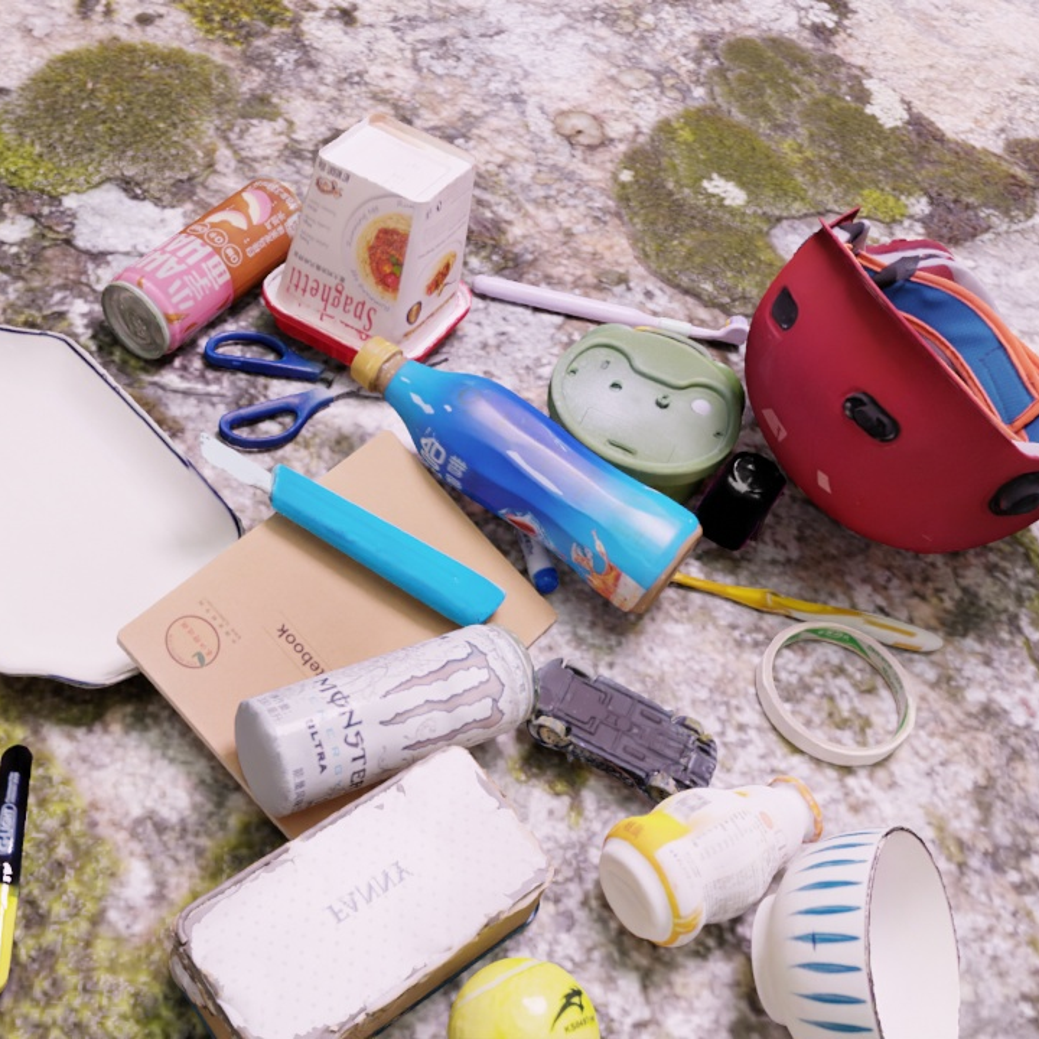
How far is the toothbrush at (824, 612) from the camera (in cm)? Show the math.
Opposite edges: (675, 575), (941, 646)
Actual size across the line of sight ≈ 15.9 cm
Size in the image = √((941 - 675)² + (646 - 575)²) = 275 px
Focal length ≈ 1320 px
Distance = focal length · actual size / size in the image = 1320 · 15.9 / 275 = 76.3 cm
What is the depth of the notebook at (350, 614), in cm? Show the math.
Opposite edges: (203, 744), (465, 514)
Actual size across the line of sight ≈ 18.5 cm
Size in the image = √((465 - 203)² + (744 - 514)²) = 349 px
Distance = focal length · actual size / size in the image = 1320 · 18.5 / 349 = 70.0 cm
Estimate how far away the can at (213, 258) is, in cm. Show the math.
Opposite edges: (116, 337), (294, 193)
Actual size across the line of sight ≈ 14.8 cm
Size in the image = √((294 - 116)² + (337 - 193)²) = 229 px
Distance = focal length · actual size / size in the image = 1320 · 14.8 / 229 = 85.3 cm
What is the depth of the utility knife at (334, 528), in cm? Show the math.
Opposite edges: (200, 435), (492, 615)
Actual size across the line of sight ≈ 18.4 cm
Size in the image = √((492 - 200)² + (615 - 435)²) = 343 px
Distance = focal length · actual size / size in the image = 1320 · 18.4 / 343 = 70.8 cm
